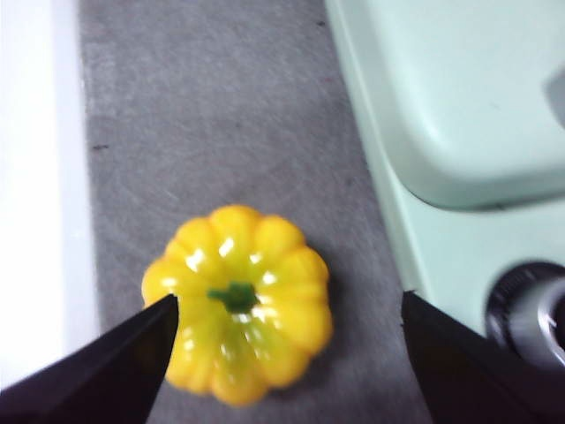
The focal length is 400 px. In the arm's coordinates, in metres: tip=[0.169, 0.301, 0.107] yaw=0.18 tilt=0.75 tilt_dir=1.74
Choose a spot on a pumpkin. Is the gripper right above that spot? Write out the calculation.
Pumpkin: at (237, 300)
Going straight down, the gripper lands at: (289, 319)
Error right in the image ≈ -0.021 m
Error up in the image ≈ 0.007 m
Image right, in the arm's axes = (cos(yaw), sin(yaw)) = (cos(0.18), sin(0.18)) = (0.984, 0.179)
Image up, in the arm's axes = (-sin(yaw), cos(yaw)) = (-0.179, 0.984)
Move = error right * image right + error up * image up = -0.021 * (0.984, 0.179) + 0.007 * (-0.179, 0.984) = (-0.022, 0.003) m
Goal = tip + move = (0.169, 0.301) + (-0.022, 0.003) = (0.147, 0.304) m
Length of the move = sqrt((-0.022)^2 + 0.003^2) = 0.022 m
Lined up (within 0.02 m)? 0.022 >= 0.02, so no
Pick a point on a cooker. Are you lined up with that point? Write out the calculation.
Cooker: at (527, 314)
Going straight down, the gripper lands at: (289, 319)
Error right in the image ≈ 0.083 m
Error up in the image ≈ 0.001 m
Image right, in the arm's axes = (cos(yaw), sin(yaw)) = (cos(0.18), sin(0.18)) = (0.984, 0.179)
Image up, in the arm's axes = (-sin(yaw), cos(yaw)) = (-0.179, 0.984)
Move = error right * image right + error up * image up = 0.083 * (0.984, 0.179) + 0.001 * (-0.179, 0.984) = (0.081, 0.016) m
Goal = tip + move = (0.169, 0.301) + (0.081, 0.016) = (0.250, 0.317) m
Length of the move = sqrt(0.081^2 + 0.016^2) = 0.083 m
Lined up (within 0.02 m)? 0.083 >= 0.02, so no
